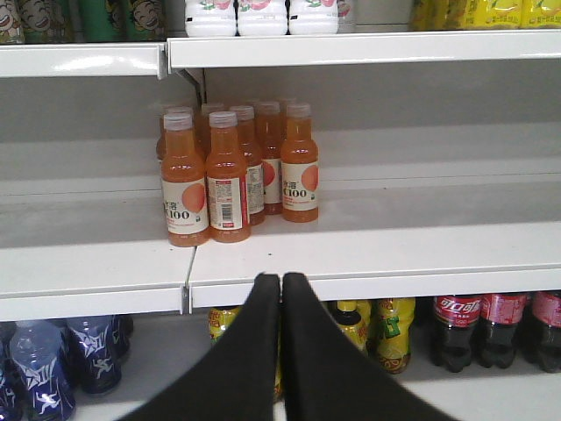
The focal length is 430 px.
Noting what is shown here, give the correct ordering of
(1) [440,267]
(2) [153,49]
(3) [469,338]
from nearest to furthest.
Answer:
(2) [153,49], (1) [440,267], (3) [469,338]

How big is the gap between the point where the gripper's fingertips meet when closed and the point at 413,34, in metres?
0.43

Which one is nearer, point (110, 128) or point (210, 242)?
point (210, 242)

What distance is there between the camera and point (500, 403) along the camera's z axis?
0.74 metres

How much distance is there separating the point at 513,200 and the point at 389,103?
0.29m

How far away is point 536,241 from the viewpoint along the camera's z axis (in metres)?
0.66

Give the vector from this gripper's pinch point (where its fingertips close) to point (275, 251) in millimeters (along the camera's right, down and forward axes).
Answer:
(-4, 51, 526)

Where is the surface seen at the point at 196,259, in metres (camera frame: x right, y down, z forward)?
(-0.117, 0.089, 0.628)

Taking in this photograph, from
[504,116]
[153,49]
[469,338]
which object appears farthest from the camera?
[504,116]

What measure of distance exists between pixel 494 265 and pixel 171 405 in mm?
624

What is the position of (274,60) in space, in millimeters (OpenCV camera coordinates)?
(-3, -147, 466)

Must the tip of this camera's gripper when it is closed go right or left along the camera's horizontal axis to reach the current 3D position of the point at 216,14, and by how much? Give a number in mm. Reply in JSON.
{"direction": "left", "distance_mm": 75}

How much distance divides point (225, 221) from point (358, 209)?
0.863ft

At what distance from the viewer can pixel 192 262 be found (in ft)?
2.04

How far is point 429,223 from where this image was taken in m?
0.73

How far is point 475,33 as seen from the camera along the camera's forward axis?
0.47 m

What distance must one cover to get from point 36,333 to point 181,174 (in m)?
0.33

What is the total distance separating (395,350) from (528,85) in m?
0.57

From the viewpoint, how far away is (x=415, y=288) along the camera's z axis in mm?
583

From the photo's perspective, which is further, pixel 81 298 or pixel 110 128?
pixel 110 128

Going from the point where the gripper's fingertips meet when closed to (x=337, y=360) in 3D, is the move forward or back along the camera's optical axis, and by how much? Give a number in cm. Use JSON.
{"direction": "back", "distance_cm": 4.5}

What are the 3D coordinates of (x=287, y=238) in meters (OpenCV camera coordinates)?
(0.014, 0.065, 0.687)

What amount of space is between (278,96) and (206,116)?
0.21m

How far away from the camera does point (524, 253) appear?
0.62m

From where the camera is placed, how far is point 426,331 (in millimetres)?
896

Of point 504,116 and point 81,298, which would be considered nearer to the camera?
point 81,298

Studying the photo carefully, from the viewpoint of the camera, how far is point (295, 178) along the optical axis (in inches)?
28.24
